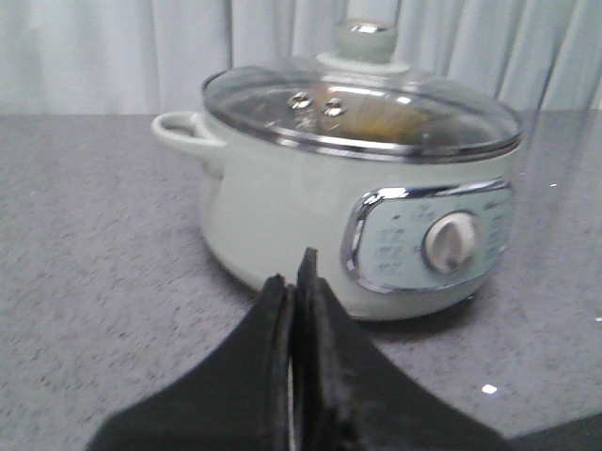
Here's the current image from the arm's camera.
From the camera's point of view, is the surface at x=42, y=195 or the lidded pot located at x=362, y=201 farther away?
the surface at x=42, y=195
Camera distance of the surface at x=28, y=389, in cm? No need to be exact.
26 cm
